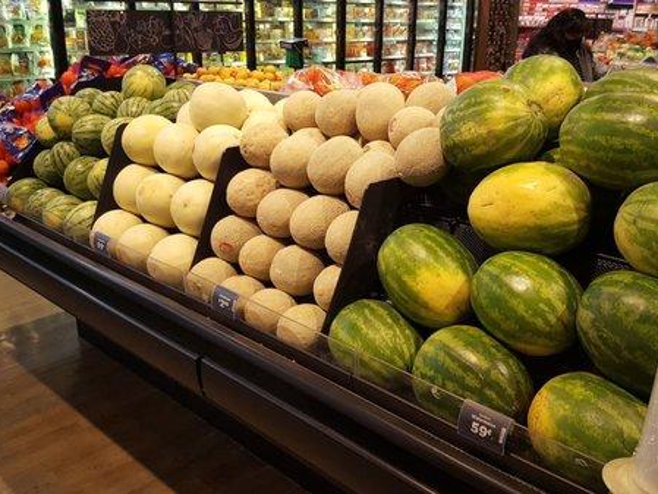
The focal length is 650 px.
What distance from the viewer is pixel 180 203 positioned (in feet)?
6.65

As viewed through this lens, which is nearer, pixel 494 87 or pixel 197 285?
pixel 494 87

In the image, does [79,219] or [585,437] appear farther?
[79,219]

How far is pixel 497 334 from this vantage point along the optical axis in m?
1.18

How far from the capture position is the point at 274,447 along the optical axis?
2408 mm

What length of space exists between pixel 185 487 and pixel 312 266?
1.10m

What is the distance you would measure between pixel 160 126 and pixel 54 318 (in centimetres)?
179

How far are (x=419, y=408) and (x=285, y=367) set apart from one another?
38 centimetres

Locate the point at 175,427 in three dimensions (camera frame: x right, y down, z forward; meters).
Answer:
(-0.62, 0.72, 2.66)

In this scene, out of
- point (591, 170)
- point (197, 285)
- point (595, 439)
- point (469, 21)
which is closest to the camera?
point (595, 439)

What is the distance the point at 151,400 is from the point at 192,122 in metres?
1.27

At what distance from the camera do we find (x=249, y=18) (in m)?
7.59

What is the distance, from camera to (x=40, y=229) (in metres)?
2.46

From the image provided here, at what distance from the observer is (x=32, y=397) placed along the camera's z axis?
2847 millimetres

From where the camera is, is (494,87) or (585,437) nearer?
(585,437)

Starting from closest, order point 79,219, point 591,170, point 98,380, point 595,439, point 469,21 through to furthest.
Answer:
point 595,439, point 591,170, point 79,219, point 98,380, point 469,21

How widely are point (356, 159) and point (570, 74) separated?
558mm

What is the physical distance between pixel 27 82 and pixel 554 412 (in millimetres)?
7051

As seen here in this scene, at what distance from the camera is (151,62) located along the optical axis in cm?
378

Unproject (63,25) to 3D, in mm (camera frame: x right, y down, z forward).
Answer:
(-2549, -2132, 6438)

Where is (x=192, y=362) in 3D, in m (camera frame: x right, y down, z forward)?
(-0.36, 0.30, 1.74)

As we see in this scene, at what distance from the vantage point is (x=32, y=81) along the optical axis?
22.5ft

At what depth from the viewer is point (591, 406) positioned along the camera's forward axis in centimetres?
101
